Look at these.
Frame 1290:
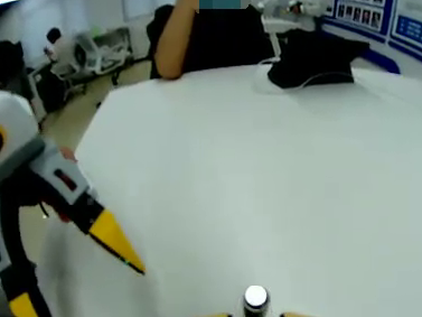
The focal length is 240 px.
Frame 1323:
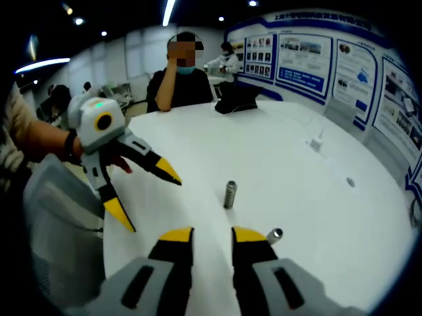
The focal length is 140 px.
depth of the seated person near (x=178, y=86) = 0.637 meters.
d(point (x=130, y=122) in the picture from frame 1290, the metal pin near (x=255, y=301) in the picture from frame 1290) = 0.374 meters.
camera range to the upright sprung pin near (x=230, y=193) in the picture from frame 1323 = 0.196 meters.
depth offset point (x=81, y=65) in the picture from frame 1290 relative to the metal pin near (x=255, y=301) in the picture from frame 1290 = 2.722 meters.
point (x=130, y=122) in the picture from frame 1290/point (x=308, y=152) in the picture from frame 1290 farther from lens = Point (x=130, y=122) in the picture from frame 1290.
